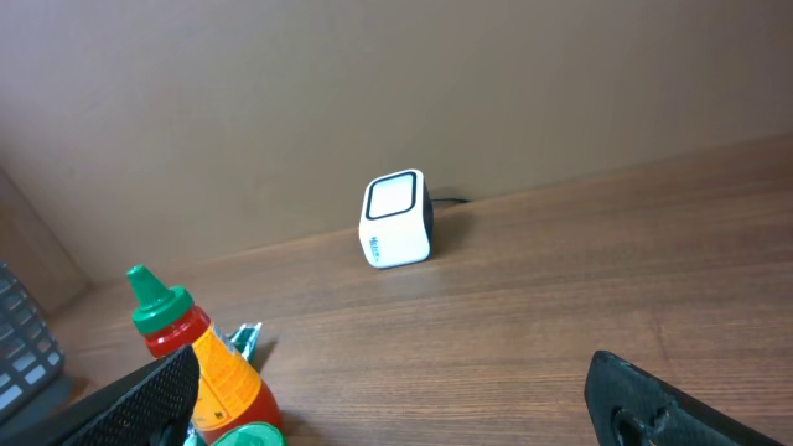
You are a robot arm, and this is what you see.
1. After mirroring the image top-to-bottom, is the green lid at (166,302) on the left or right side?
left
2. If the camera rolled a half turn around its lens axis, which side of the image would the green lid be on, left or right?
right
